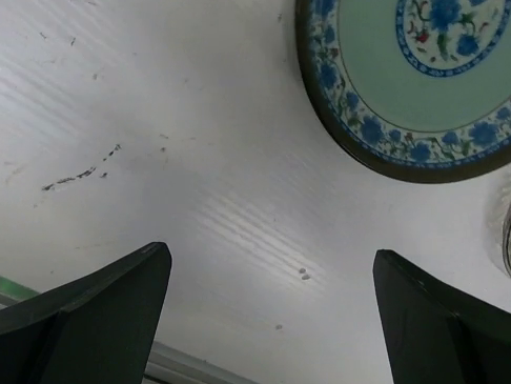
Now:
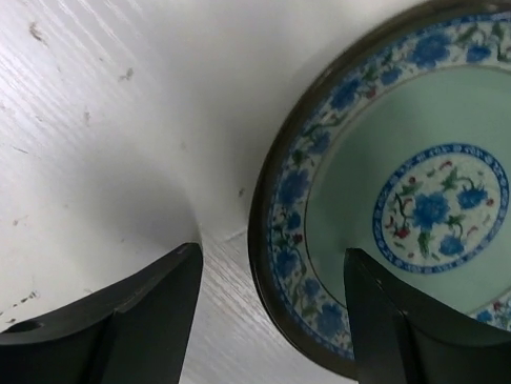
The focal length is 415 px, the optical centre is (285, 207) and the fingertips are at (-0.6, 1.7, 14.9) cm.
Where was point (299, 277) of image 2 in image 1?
[340, 90]
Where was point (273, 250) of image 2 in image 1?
[317, 61]
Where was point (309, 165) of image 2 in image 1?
out of view
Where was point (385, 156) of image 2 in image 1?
out of view
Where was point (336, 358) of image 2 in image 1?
[382, 161]
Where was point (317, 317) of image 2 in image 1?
[360, 127]
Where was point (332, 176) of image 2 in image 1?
out of view
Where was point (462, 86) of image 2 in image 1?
out of view
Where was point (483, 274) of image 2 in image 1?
[498, 70]
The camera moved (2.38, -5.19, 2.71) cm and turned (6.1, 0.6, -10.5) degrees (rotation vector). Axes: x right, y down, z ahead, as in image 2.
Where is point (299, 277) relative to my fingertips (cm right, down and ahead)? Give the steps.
In image 1: (340, 90)
Lens distortion: small
Without the rotation = (340, 90) rotated by (-6.1, -0.6, 10.5) degrees = (350, 148)
Shift in y = 148 - 277 = -129 px
Pixels from centre = 148 - 207 = -59 px
Depth = (focal length * move down - pixels from centre * move ahead) / shift = (415 * (-5.19) - (-59) * 2.71) / (-129) = (-2153.85 - (-159.89)) / (-129) = -1993.96 / (-129) = 15.5 cm
Right of the camera = (x - centre x) * depth / focal length = (299 - 285) * 15.5 / 415 = 0.5 cm
Down from the camera = (y - centre y) * depth / focal length = (277 - 207) * 15.5 / 415 = 2.6 cm
Offset = (right, down, depth) - fingertips = (0.5, 2.6, 15.5) - (-0.6, 1.7, 14.9) = (1.1, 0.9, 0.6) cm
Between the fingers? yes
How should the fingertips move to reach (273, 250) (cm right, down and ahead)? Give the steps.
In image 1: (317, 61)
Lens distortion: small
Without the rotation = (317, 61) rotated by (-6.1, -0.6, 10.5) degrees = (333, 116)
Shift in y = 116 - 250 = -134 px
Pixels from centre = 116 - 207 = -91 px
Depth = (focal length * move down - pixels from centre * move ahead) / shift = (415 * (-5.19) - (-91) * 2.71) / (-134) = (-2153.85 - (-246.61)) / (-134) = -1907.24 / (-134) = 14.2 cm
Right of the camera = (x - centre x) * depth / focal length = (273 - 285) * 14.2 / 415 = -0.4 cm
Down from the camera = (y - centre y) * depth / focal length = (250 - 207) * 14.2 / 415 = 1.5 cm
Offset = (right, down, depth) - fingertips = (-0.4, 1.5, 14.2) - (-0.6, 1.7, 14.9) = (0.2, -0.2, -0.7) cm
Between the fingers? yes
